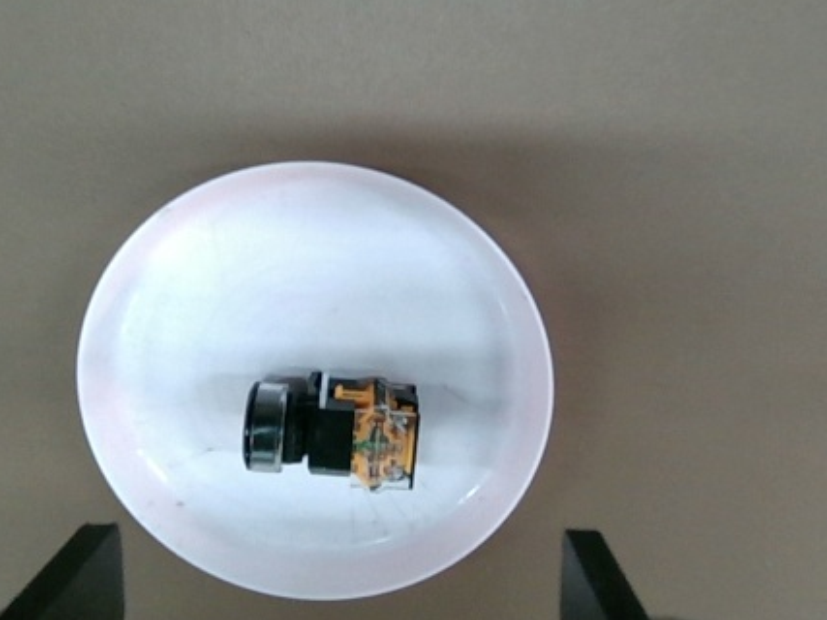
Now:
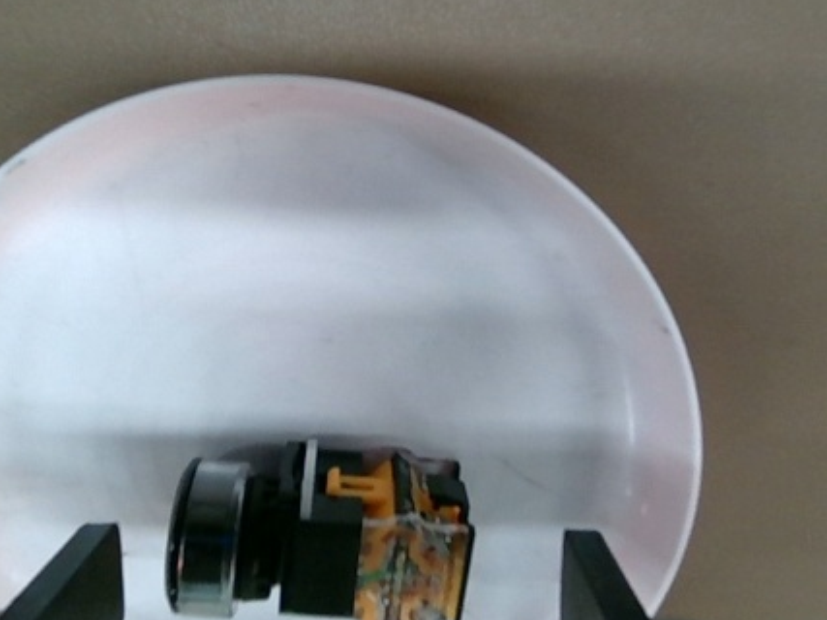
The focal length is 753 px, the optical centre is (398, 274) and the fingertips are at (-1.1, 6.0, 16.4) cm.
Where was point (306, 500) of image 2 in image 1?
[323, 400]
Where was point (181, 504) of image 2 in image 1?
[250, 405]
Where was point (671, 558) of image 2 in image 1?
[537, 438]
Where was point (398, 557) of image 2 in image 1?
[376, 432]
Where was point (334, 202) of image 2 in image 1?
[338, 230]
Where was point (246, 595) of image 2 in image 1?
[289, 459]
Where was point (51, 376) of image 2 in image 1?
[170, 335]
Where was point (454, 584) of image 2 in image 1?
[409, 449]
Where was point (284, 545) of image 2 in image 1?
[310, 426]
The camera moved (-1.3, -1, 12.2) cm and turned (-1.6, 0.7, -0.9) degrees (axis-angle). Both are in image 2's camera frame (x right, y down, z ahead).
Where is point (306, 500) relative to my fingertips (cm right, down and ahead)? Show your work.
Same point in image 1: (323, 400)
Lens distortion: small
Corrected for the turn = (323, 400) rotated by (1.6, -0.7, 0.9) degrees = (312, 377)
Parallax in y = 377 - 500 = -123 px
Pixels from centre = 377 - 274 = 103 px
Depth = (focal length * move down - pixels from centre * move ahead) / parallax = (753 * (-1) - 103 * 12.2) / (-123) = (-753 - 1256.6) / (-123) = -2009.6 / (-123) = 16.3 cm
Right of the camera = (x - centre x) * depth / focal length = (306 - 398) * 16.3 / 753 = -2.0 cm
Down from the camera = (y - centre y) * depth / focal length = (500 - 274) * 16.3 / 753 = 4.9 cm
From the fingertips = (right, down, depth) - fingertips = (-2.0, 4.9, 16.3) - (-1.1, 6.0, 16.4) = (-0.9, -1.1, -0.1) cm
Between the fingers? maybe
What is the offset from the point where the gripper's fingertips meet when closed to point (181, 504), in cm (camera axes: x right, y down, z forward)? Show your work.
Same point in image 1: (250, 405)
Lens distortion: small
Corrected for the turn = (250, 405) rotated by (1.6, -0.7, 0.9) degrees = (239, 381)
Parallax in y = 381 - 504 = -123 px
Pixels from centre = 381 - 274 = 107 px
Depth = (focal length * move down - pixels from centre * move ahead) / parallax = (753 * (-1) - 107 * 12.2) / (-123) = (-753 - 1305.4) / (-123) = -2058.4 / (-123) = 16.7 cm
Right of the camera = (x - centre x) * depth / focal length = (181 - 398) * 16.7 / 753 = -4.8 cm
Down from the camera = (y - centre y) * depth / focal length = (504 - 274) * 16.7 / 753 = 5.1 cm
From the fingertips = (right, down, depth) - fingertips = (-4.8, 5.1, 16.7) - (-1.1, 6.0, 16.4) = (-3.7, -0.9, 0.3) cm
Between the fingers? maybe
